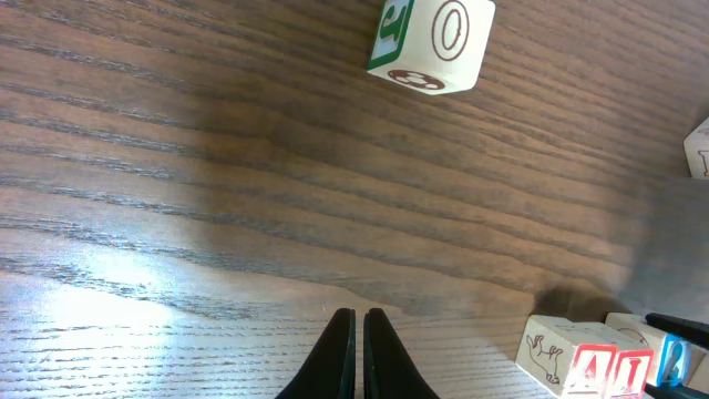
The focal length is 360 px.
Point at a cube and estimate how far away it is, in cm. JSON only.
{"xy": [432, 31], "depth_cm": 11.6}
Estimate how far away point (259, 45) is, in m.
0.126
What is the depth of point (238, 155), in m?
0.129
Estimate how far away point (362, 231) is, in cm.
15.2
